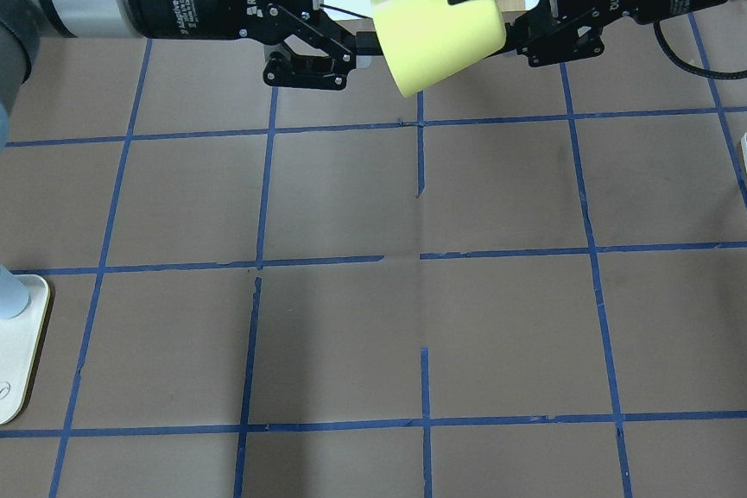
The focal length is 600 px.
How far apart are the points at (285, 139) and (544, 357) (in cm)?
53.5
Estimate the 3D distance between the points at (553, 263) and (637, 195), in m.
0.175
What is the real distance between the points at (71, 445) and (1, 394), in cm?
13.2
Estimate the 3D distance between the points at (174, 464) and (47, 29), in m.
0.577
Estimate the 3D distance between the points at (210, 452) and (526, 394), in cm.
42.0
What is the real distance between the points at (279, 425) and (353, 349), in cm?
13.9
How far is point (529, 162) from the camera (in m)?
0.942
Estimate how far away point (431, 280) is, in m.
0.866
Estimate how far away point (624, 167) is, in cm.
93.0
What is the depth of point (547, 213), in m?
0.901
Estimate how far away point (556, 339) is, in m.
0.826
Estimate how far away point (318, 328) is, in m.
0.845
